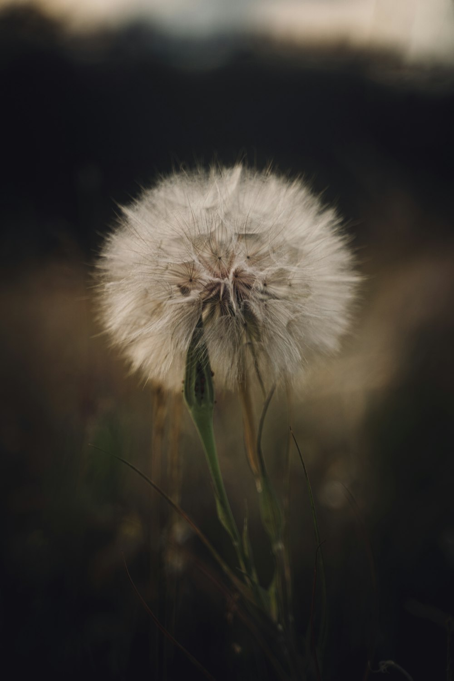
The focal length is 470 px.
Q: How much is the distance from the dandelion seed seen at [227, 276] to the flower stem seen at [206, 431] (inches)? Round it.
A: About 2 in.
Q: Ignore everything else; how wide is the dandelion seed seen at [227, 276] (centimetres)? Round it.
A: Just about 9 cm.
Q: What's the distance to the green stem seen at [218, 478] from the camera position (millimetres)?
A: 138 mm or so.
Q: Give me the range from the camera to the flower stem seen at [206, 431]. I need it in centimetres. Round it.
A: 14 cm or so.
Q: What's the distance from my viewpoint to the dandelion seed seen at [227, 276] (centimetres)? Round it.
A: The camera is 15 cm from the dandelion seed seen at [227, 276].
